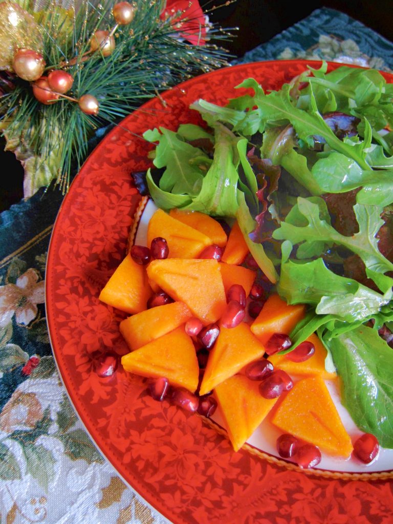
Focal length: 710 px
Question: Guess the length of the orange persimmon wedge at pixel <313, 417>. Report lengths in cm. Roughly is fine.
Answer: 4 centimeters.

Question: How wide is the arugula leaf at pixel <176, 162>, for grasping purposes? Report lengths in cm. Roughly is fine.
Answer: 3 centimeters.

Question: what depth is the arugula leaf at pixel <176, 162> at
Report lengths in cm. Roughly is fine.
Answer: 40 centimeters.

